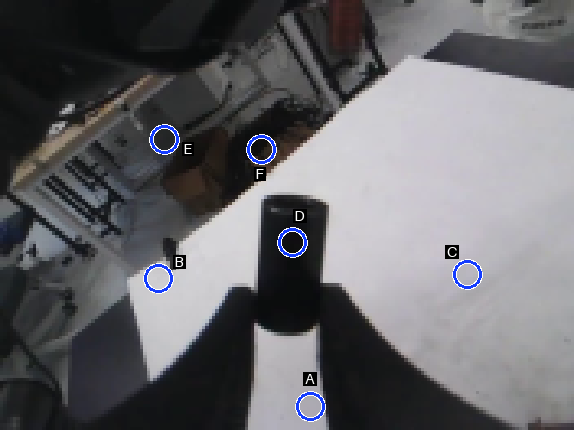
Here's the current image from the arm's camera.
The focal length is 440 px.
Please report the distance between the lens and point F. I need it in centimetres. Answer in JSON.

{"answer_cm": 200.0}

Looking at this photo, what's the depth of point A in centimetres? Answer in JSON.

{"answer_cm": 40.3}

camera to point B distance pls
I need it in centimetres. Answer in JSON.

{"answer_cm": 68.4}

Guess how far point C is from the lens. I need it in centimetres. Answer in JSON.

{"answer_cm": 41.0}

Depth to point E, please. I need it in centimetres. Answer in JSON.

{"answer_cm": 320.1}

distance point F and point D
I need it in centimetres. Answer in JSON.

{"answer_cm": 190.9}

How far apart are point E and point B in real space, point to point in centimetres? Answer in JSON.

{"answer_cm": 266.4}

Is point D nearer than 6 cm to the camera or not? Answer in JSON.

{"answer": false}

